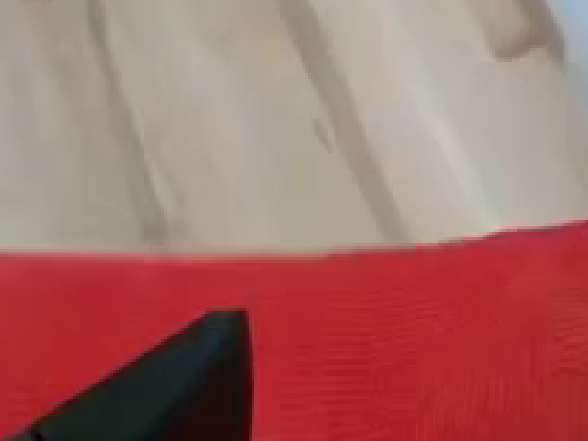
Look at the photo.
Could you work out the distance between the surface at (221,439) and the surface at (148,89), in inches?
16.2
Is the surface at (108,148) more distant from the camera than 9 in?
yes
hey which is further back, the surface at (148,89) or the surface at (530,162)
surface at (148,89)
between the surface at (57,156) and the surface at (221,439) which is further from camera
surface at (57,156)
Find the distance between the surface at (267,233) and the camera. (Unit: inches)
17.5
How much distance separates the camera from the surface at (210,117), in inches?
18.6
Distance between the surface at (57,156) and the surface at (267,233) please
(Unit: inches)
4.8
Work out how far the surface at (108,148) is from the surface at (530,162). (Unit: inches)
8.3
